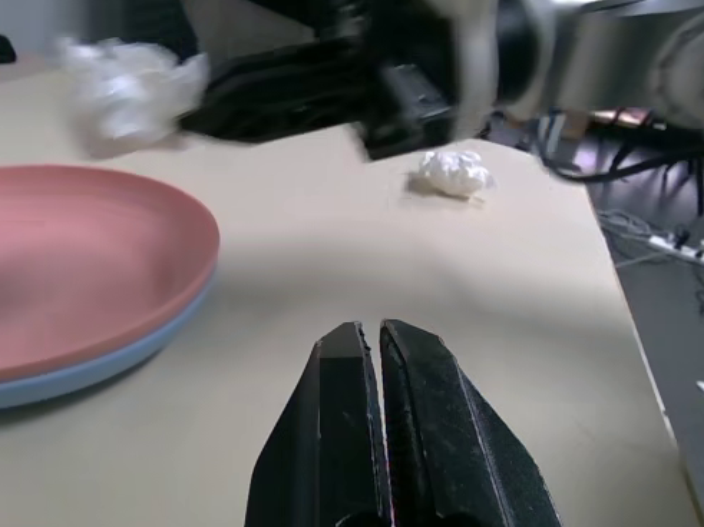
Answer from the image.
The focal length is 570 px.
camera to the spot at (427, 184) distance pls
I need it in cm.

48.5

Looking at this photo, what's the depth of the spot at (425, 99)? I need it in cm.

22.4

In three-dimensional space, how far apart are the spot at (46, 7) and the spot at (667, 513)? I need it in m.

1.059

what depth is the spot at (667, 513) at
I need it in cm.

21.8

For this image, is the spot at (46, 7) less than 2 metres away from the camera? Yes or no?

Yes.

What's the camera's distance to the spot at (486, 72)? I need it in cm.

22.6

